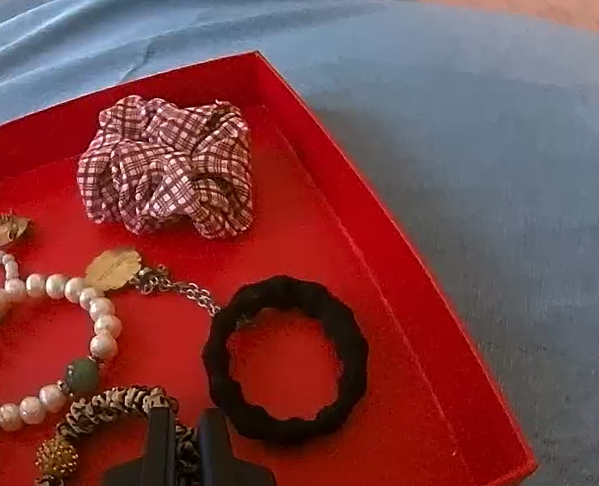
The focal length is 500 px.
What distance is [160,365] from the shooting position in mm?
161

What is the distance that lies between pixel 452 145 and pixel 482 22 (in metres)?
0.209

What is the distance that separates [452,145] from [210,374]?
0.172 m

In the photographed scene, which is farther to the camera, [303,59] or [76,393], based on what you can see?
[303,59]

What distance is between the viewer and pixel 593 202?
0.696 feet

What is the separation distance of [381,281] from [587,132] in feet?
0.596

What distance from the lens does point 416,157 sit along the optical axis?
0.240m

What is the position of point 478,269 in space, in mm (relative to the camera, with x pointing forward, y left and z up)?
(188, -72, -9)

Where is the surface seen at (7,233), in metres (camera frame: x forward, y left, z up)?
(0.203, 0.136, 0.007)

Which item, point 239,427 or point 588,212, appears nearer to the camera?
point 239,427

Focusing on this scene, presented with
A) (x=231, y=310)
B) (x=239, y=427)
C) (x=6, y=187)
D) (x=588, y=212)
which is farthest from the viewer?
(x=6, y=187)

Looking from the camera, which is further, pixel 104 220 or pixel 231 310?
pixel 104 220

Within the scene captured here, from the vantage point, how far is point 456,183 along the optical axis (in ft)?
0.738

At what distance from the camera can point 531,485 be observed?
127 mm

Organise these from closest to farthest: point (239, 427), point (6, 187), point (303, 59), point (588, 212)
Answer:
point (239, 427) < point (588, 212) < point (6, 187) < point (303, 59)

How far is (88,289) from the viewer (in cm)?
17.4

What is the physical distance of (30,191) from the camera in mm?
236

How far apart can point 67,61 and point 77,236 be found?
0.716ft

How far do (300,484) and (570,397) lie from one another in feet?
0.319

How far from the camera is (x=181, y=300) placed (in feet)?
0.592

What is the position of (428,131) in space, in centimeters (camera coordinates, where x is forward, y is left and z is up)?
(25.6, -7.1, 6.0)

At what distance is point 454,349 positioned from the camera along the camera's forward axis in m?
0.132

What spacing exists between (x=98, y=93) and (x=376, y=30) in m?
0.226
